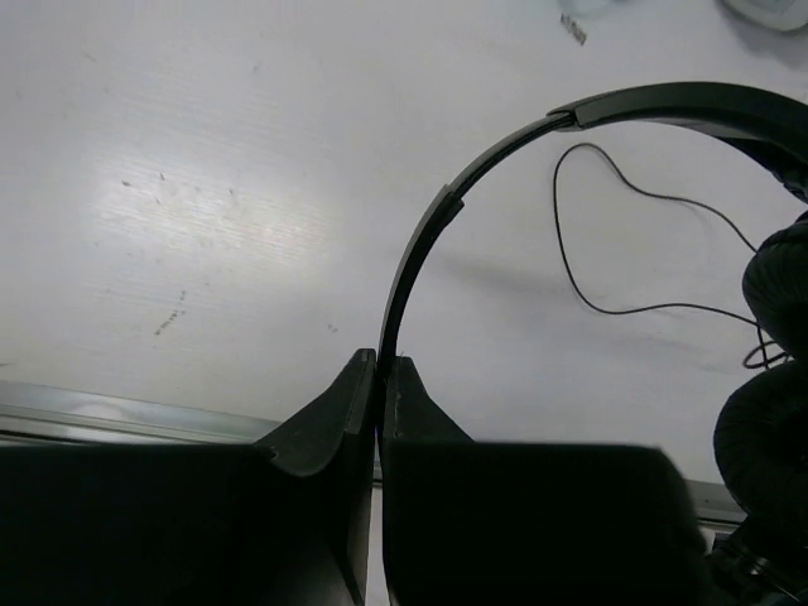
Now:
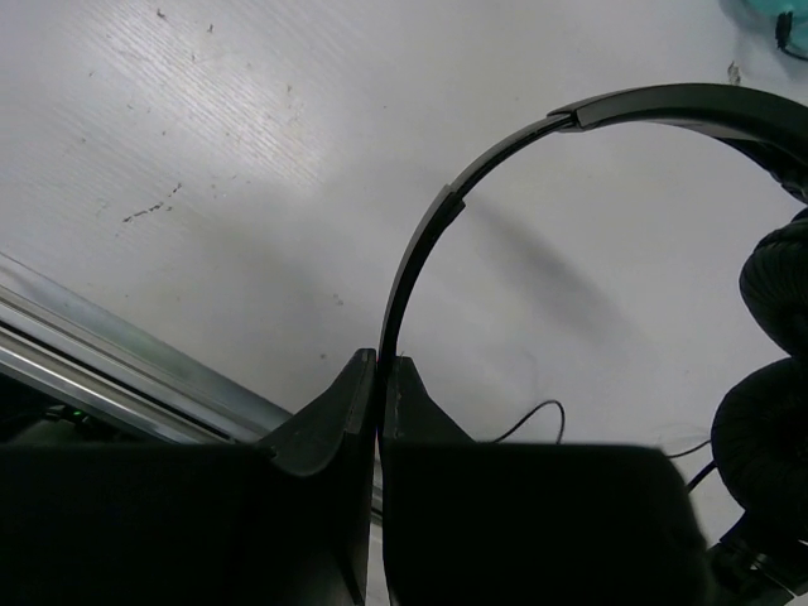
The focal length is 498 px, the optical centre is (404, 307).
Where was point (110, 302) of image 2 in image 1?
[168, 397]
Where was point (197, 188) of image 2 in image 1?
[197, 290]
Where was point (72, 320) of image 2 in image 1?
[147, 421]
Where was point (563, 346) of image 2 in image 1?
[533, 291]
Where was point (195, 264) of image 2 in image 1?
[217, 345]
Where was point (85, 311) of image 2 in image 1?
[154, 411]
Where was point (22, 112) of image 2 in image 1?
[62, 289]
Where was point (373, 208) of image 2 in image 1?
[329, 250]
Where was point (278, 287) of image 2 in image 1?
[284, 337]
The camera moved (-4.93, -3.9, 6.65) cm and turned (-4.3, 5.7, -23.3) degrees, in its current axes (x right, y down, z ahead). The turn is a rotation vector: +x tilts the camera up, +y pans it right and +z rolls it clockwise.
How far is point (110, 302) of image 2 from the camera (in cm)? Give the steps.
Same point in image 1: (168, 397)
Lens distortion: small
With the camera's turn undone = (168, 397) rotated by (4.3, -5.7, 23.3) degrees = (96, 248)
Parallax in y = 248 - 302 = -54 px
Pixels from centre = 248 - 307 = -59 px
Depth = (focal length · move down - pixels from centre · move ahead) / parallax = (498 · (-3.9) - (-59) · 6.65) / (-54) = (-1942.2 - (-392.35)) / (-54) = -1549.85 / (-54) = 28.7 cm
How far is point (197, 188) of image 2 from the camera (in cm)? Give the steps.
Same point in image 1: (197, 290)
Lens distortion: small
With the camera's turn undone = (197, 290) rotated by (4.3, -5.7, 23.3) degrees = (168, 156)
Parallax in y = 156 - 188 = -32 px
Pixels from centre = 156 - 307 = -151 px
Depth = (focal length · move down - pixels from centre · move ahead) / parallax = (498 · (-3.9) - (-151) · 6.65) / (-32) = (-1942.2 - (-1004.15)) / (-32) = -938.05 / (-32) = 29.3 cm
